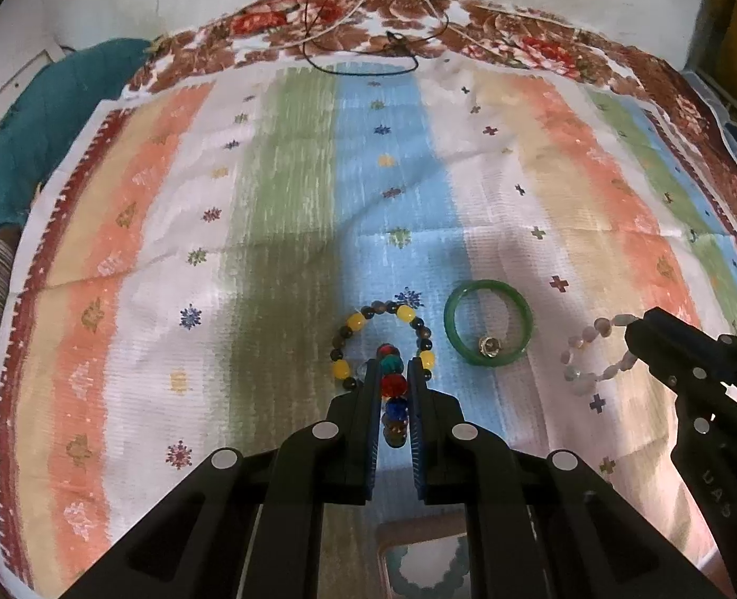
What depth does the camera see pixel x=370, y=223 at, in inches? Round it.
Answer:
About 11 inches.
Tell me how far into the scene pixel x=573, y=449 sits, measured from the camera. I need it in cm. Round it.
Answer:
Approximately 20 centimeters.
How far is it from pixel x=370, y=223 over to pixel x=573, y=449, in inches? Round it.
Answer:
About 10 inches.
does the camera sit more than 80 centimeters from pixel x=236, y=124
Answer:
no
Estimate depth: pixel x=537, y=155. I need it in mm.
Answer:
Approximately 346 millimeters.
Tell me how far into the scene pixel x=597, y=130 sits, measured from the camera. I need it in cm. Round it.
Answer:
40 centimeters.
